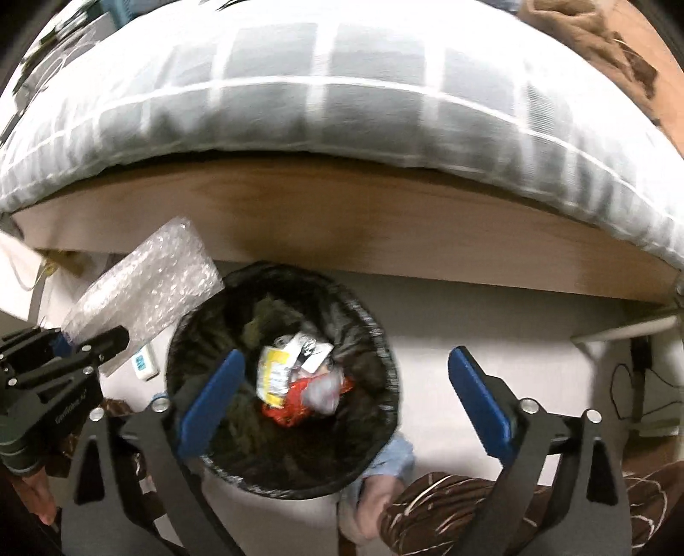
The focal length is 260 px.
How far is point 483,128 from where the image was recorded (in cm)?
9.8

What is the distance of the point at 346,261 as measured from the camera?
11.56 inches

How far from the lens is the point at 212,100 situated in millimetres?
91

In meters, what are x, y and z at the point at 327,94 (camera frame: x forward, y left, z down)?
(0.093, 0.009, -0.079)

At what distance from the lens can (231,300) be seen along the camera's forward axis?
313mm

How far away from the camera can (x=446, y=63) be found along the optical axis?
0.271ft

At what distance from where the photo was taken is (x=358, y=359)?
1.122 ft

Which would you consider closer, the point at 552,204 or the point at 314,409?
the point at 552,204

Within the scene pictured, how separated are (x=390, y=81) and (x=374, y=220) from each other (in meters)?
0.126

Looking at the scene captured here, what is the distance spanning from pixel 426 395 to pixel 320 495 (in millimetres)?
341

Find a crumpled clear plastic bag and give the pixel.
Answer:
[325, 387]

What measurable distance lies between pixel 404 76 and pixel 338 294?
0.238 meters

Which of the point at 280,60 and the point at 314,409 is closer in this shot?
the point at 280,60

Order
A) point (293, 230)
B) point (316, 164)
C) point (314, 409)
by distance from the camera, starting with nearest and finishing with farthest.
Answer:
point (316, 164)
point (293, 230)
point (314, 409)

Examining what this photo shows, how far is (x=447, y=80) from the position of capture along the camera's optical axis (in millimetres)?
86

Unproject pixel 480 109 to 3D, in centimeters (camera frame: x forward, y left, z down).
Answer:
(9.2, -6.1, -7.8)

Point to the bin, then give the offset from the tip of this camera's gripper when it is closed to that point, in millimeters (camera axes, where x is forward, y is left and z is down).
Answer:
(381, 343), offset (151, -35, 34)

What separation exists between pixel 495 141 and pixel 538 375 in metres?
0.664

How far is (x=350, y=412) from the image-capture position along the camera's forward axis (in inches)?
13.37

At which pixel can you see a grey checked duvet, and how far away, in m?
(342, 94), 0.092 m
